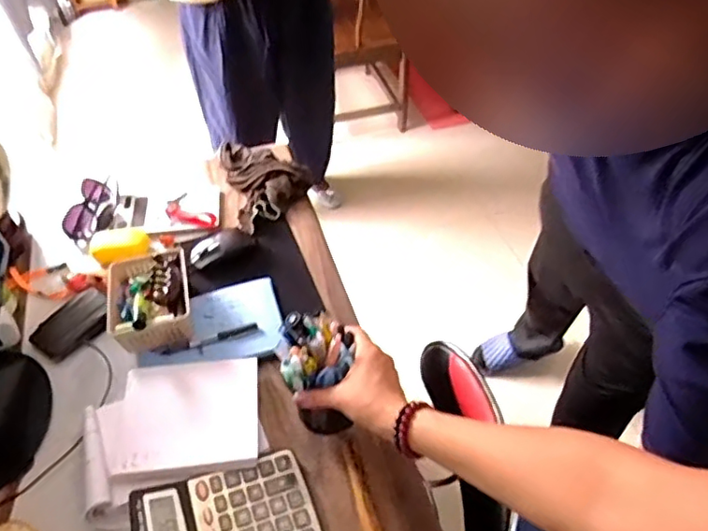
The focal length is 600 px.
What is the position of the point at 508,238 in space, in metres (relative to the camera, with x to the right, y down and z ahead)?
(0.579, -0.100, 2.274)

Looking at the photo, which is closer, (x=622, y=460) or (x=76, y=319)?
(x=622, y=460)

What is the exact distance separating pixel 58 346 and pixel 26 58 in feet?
6.429

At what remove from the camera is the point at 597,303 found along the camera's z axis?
1.035 metres

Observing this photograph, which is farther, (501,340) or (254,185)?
(501,340)

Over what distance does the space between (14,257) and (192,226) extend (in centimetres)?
29.7

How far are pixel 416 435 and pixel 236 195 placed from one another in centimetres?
69.5

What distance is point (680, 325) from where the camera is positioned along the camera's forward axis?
1.545ft

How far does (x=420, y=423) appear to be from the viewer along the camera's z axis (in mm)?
565

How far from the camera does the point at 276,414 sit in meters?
0.802

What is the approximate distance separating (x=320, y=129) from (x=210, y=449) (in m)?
1.648

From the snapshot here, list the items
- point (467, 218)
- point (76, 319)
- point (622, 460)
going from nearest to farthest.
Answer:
point (622, 460) < point (76, 319) < point (467, 218)

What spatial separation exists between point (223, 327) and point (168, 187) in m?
1.429

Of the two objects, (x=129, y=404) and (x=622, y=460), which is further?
(x=129, y=404)

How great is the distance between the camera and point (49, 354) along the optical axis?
874 mm

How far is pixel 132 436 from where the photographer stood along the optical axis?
745 mm

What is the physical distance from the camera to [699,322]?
0.457m

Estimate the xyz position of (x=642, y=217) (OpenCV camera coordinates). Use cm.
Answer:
(26.5, -4.4, 55.9)

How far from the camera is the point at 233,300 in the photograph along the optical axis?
0.927m

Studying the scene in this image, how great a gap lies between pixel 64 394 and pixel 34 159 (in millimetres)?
2077

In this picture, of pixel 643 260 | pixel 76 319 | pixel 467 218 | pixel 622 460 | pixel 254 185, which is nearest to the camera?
pixel 622 460

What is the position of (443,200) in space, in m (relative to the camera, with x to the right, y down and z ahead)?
(0.340, -0.246, 2.293)

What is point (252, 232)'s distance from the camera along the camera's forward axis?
41.34 inches
